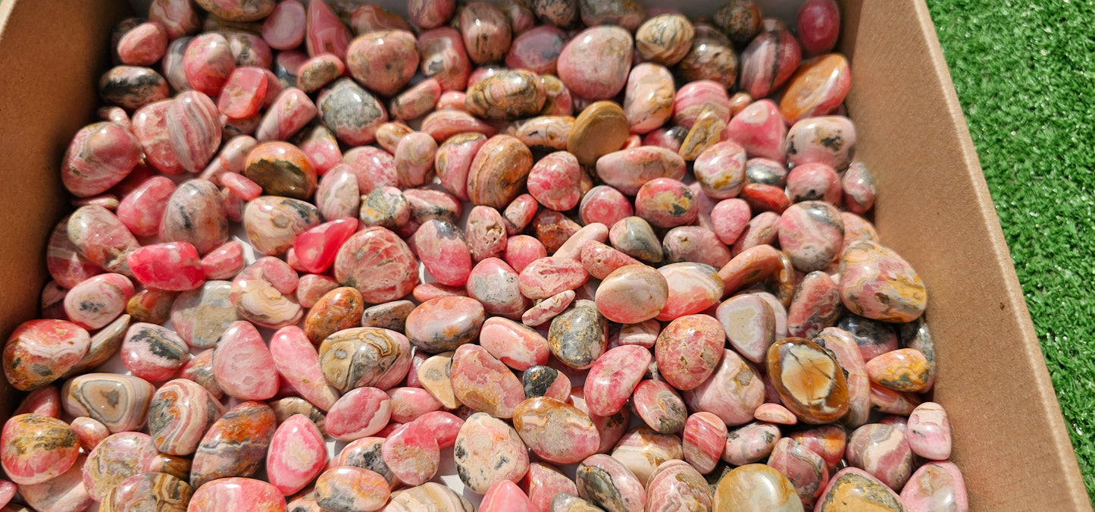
Prompt: Measure how far the rhodochrosite tumbled stone at x=807, y=379 and the pale pink stone at x=295, y=454 are from each other.
Response: Approximately 155mm

Prompt: From the camera, how far is the rhodochrosite tumbled stone at x=807, y=379?
Response: Approximately 219mm

Prompt: I'm checking: the pale pink stone at x=295, y=454 further than 100mm from the camera?
Response: Yes

Prompt: From the pink banded stone at x=556, y=430, how far is the bright pink stone at x=301, y=366?
Response: Approximately 85mm

Prompt: From this vantage point, how far off is the bright pink stone at x=301, y=366?
Response: Approximately 237mm

Prompt: Who is nearer to the camera, the point at x=1029, y=113 or the point at x=10, y=284?
Response: The point at x=10, y=284

Prompt: What's the depth to the oval polished stone at x=364, y=357?
Response: Approximately 228mm

